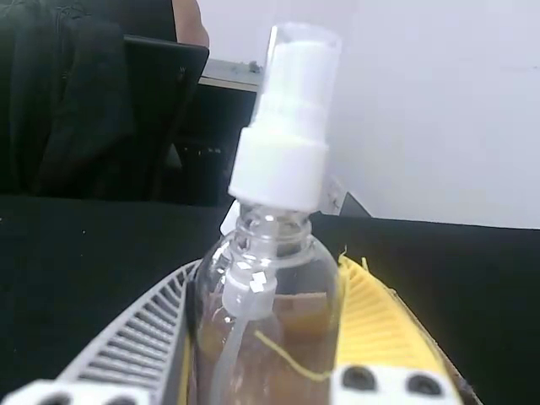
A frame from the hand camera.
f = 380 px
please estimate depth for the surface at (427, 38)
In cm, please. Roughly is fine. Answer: about 109 cm
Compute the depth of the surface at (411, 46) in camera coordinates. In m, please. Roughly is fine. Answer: about 1.16 m
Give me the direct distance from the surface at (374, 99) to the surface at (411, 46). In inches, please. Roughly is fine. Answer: about 9 in
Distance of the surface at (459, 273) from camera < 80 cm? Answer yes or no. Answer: yes
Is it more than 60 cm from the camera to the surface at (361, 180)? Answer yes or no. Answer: yes
